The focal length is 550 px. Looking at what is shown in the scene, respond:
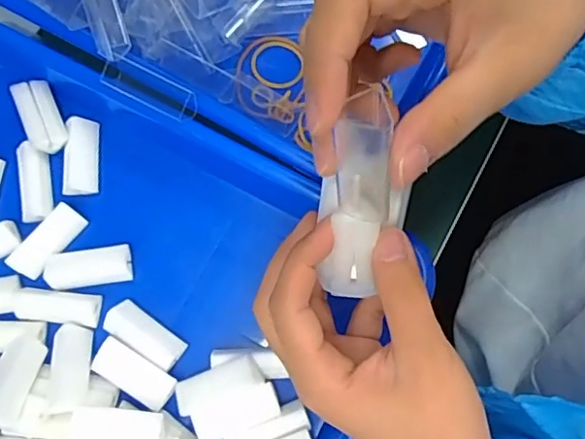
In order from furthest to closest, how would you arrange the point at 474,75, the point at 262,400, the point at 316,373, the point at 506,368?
the point at 506,368 > the point at 262,400 > the point at 316,373 > the point at 474,75

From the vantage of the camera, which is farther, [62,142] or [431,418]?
[62,142]

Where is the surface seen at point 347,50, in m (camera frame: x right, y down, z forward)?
(0.017, -0.052, 0.169)

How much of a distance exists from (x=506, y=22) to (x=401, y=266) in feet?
0.32

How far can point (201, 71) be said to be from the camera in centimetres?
34.7

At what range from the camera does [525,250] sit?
1.219 feet

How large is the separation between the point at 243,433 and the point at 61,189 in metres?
0.18

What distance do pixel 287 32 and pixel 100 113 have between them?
5.19 inches

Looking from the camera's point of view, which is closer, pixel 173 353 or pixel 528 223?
pixel 173 353

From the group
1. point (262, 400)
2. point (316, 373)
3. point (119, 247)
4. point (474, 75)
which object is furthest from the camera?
point (119, 247)

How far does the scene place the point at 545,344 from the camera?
34.4 cm

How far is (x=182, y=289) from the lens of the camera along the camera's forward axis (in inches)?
13.01

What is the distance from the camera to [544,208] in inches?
14.10

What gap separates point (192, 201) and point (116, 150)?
5.8 centimetres

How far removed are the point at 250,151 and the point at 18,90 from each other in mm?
148

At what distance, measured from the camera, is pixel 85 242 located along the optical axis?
13.11 inches

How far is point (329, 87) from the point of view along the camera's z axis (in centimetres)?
17.2

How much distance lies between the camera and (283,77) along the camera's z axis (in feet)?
1.35

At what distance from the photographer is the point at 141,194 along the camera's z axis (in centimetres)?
34.6

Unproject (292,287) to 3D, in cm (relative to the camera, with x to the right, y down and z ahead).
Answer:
(0.0, 2.7, 22.2)

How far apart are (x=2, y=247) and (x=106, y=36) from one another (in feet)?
0.45

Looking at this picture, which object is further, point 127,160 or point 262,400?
point 127,160

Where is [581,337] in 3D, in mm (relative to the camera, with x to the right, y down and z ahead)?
(160, 65, 299)
